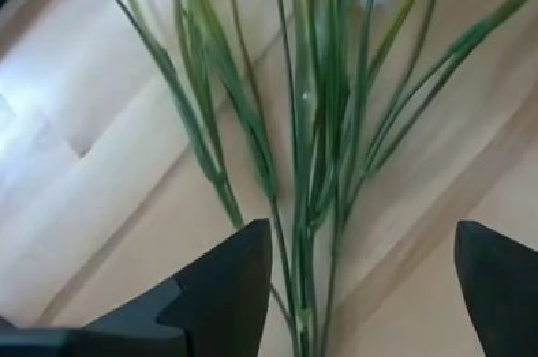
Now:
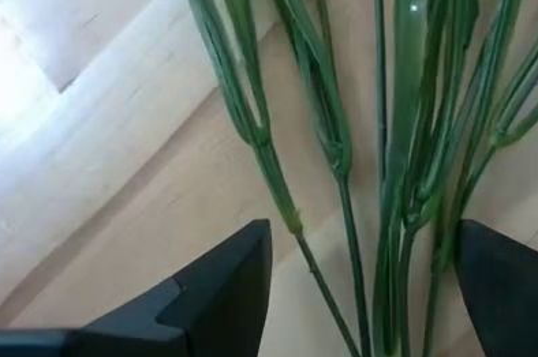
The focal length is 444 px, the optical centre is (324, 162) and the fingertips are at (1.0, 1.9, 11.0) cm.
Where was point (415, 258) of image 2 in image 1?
[318, 248]
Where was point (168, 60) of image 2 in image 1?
[153, 131]
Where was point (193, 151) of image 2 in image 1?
[172, 191]
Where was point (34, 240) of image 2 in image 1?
[68, 260]
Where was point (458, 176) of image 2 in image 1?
[343, 195]
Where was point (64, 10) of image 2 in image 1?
[80, 100]
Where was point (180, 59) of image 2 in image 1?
[161, 130]
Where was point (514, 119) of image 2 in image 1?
[373, 160]
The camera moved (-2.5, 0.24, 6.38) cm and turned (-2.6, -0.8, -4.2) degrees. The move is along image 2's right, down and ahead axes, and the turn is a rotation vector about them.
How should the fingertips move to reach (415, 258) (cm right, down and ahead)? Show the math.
Same point in image 1: (318, 248)
Lens distortion: small
With the camera's turn undone = (318, 248) rotated by (2.6, 0.8, 4.2) degrees = (319, 227)
Disparity in x = 319 − 415 = -96 px
Pixels from centre = 319 − 324 = -5 px
Depth = (focal length × move right − pixels from centre × move ahead) / disparity = (444 × (-2.5) − (-5) × 6.38) / (-96) = (-1110 − (-31.9)) / (-96) = -1078.1 / (-96) = 11.2 cm
Right of the camera = (x − centre x) × depth / focal length = (415 − 324) × 11.2 / 444 = 2.3 cm
Down from the camera = (y − centre y) × depth / focal length = (258 − 162) × 11.2 / 444 = 2.4 cm
From the fingertips = (right, down, depth) − fingertips = (2.3, 2.4, 11.2) − (1.0, 1.9, 11.0) = (1.3, 0.5, 0.2) cm
Would the fingertips close on that exact spot? yes
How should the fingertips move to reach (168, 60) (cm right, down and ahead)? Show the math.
Same point in image 1: (153, 131)
Lens distortion: small
With the camera's turn undone = (153, 131) rotated by (2.6, 0.8, 4.2) degrees = (163, 99)
Disparity in y = 99 − 60 = 39 px
Pixels from centre = 99 − 162 = -63 px
Depth = (focal length × move down − pixels from centre × move ahead) / disparity = (444 × 0.24 − (-63) × 6.38) / 39 = (106.56 − (-401.94)) / 39 = 508.5 / 39 = 13.0 cm
Right of the camera = (x − centre x) × depth / focal length = (168 − 324) × 13.0 / 444 = -4.6 cm
Down from the camera = (y − centre y) × depth / focal length = (60 − 162) × 13.0 / 444 = -3.0 cm
From the fingertips = (right, down, depth) − fingertips = (-4.6, -3.0, 13.0) − (1.0, 1.9, 11.0) = (-5.6, -4.9, 2.0) cm
Would the fingertips close on that exact spot? no
